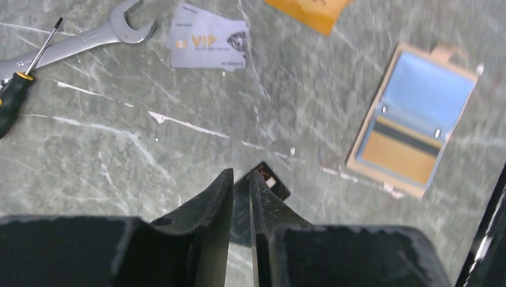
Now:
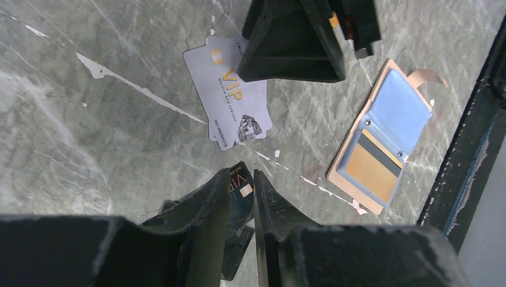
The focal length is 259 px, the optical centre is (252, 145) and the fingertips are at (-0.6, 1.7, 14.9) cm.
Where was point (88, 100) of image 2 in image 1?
[158, 136]
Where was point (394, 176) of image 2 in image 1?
[428, 157]
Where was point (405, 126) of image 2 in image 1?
[437, 104]
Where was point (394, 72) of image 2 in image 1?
[406, 55]
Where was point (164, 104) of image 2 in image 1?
[201, 130]
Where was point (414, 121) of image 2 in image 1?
[449, 97]
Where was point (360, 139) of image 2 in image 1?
[375, 127]
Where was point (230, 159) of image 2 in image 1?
[253, 160]
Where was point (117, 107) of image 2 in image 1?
[174, 138]
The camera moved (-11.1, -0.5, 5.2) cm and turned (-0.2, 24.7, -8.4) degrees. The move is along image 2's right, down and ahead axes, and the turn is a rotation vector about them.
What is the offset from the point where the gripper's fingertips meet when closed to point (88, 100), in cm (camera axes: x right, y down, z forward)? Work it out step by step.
In image 1: (158, 136)
Lens distortion: small
Without the rotation = (158, 136) rotated by (0.2, -24.7, 8.4) degrees = (0, 104)
Disparity in x = 0 - 88 = -88 px
Pixels from centre = 0 - 252 = -252 px
Depth = (focal length × move right - pixels from centre × move ahead) / disparity = (259 × (-11.1) - (-252) × 5.2) / (-88) = (-2874.9 - (-1310.4)) / (-88) = -1564.5 / (-88) = 17.8 cm
Right of the camera = (x - centre x) × depth / focal length = (88 - 252) × 17.8 / 259 = -11.3 cm
Down from the camera = (y - centre y) × depth / focal length = (100 - 145) × 17.8 / 259 = -3.1 cm
Offset = (right, down, depth) - fingertips = (-11.3, -3.1, 17.8) - (-0.6, 1.7, 14.9) = (-10.7, -4.8, 2.9) cm
Between the fingers? no
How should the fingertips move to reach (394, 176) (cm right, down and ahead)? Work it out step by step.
In image 1: (428, 157)
Lens distortion: small
Without the rotation = (428, 157) rotated by (0.2, -24.7, 8.4) degrees = (293, 168)
Disparity in x = 293 - 394 = -101 px
Pixels from centre = 293 - 252 = 41 px
Depth = (focal length × move right - pixels from centre × move ahead) / disparity = (259 × (-11.1) - 41 × 5.2) / (-101) = (-2874.9 - 213.2) / (-101) = -3088.1 / (-101) = 30.6 cm
Right of the camera ≈ 17.0 cm
Down from the camera ≈ 3.7 cm
Offset = (right, down, depth) - fingertips = (17.0, 3.7, 30.6) - (-0.6, 1.7, 14.9) = (17.6, 2.0, 15.7) cm
Between the fingers? no
